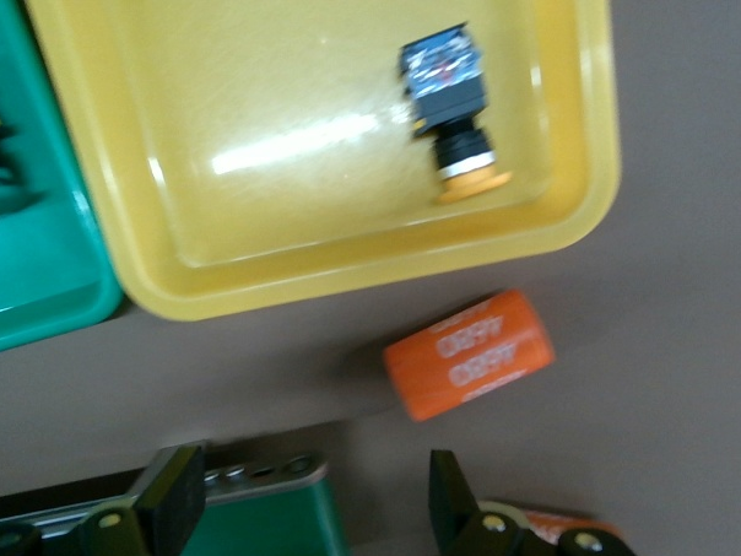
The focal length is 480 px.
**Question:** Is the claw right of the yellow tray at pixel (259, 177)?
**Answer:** Yes

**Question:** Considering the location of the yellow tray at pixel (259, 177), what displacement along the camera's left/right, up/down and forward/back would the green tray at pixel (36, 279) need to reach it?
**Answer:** Right: 5.5in, up: 2.2in, back: 0.7in

